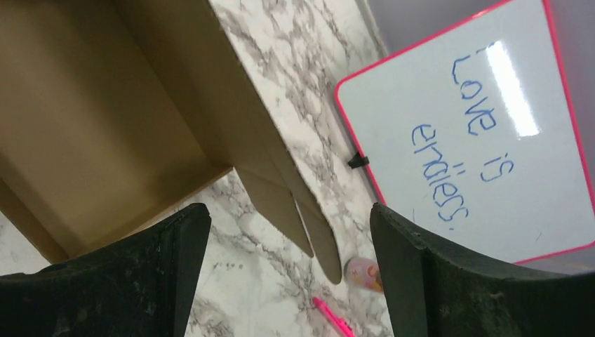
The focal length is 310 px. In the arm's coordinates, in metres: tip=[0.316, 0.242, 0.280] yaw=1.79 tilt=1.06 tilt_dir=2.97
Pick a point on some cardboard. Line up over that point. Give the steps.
Cardboard: pixel (135, 117)
Spot straight below the gripper: (174, 199)
Offset right in the picture ≈ -0.045 m
Offset up in the picture ≈ 0.093 m
Picture right, in the arm's axes = (cos(yaw), sin(yaw)) = (cos(1.79), sin(1.79)) = (-0.217, 0.976)
Picture up, in the arm's axes = (-sin(yaw), cos(yaw)) = (-0.976, -0.217)
Move = offset right × picture right + offset up × picture up = -0.045 × (-0.217, 0.976) + 0.093 × (-0.976, -0.217) = (-0.081, -0.064) m
New position = tip + move = (0.316, 0.242) + (-0.081, -0.064) = (0.235, 0.178) m
Length of the move = √((-0.081)² + (-0.064)²) = 0.103 m
Lined up before the move (within 0.02 m)? 0.103 ≥ 0.02, so no
